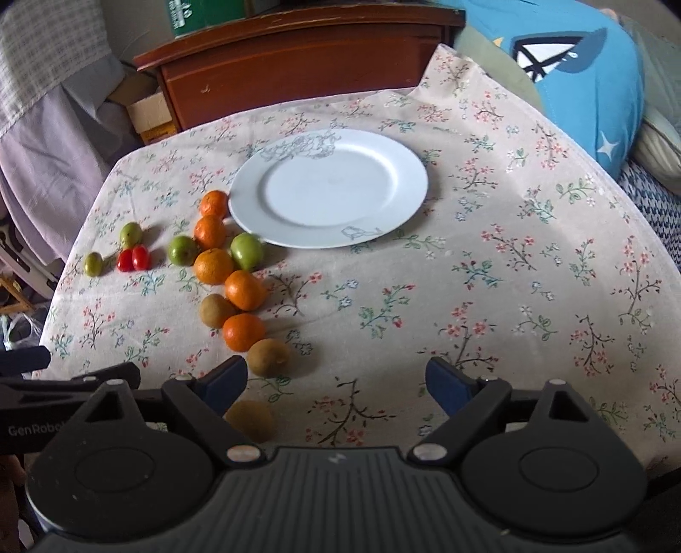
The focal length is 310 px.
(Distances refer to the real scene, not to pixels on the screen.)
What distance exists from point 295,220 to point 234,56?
0.298 m

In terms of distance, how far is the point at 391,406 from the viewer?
0.189 metres

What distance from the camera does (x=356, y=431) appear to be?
18.2 cm

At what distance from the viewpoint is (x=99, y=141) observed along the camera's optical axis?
462mm

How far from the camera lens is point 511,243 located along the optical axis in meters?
0.260

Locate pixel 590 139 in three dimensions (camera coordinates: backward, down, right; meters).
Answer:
(-0.196, -0.134, 0.232)

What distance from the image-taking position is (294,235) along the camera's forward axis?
0.270 meters

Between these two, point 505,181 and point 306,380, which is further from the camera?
point 505,181

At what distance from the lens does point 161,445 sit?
53mm

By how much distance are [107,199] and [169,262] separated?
0.217 m

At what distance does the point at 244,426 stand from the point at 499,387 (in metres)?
0.148

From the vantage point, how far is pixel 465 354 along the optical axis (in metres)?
0.204

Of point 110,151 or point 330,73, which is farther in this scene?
point 110,151

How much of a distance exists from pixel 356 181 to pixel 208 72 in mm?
300

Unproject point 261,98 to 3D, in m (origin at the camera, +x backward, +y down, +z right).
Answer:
(-0.421, -0.292, -0.117)

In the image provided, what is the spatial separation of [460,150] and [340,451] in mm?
388

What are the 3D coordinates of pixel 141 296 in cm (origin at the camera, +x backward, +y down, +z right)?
(-26.2, 1.0, -18.7)

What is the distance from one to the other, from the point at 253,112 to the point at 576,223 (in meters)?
0.462

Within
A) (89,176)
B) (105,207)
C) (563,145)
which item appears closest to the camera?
(563,145)

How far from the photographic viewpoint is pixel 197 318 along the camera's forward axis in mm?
242

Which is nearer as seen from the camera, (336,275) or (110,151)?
(336,275)

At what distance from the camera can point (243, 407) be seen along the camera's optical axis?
17.9cm

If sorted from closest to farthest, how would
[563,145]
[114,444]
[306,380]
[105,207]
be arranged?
[114,444]
[306,380]
[563,145]
[105,207]
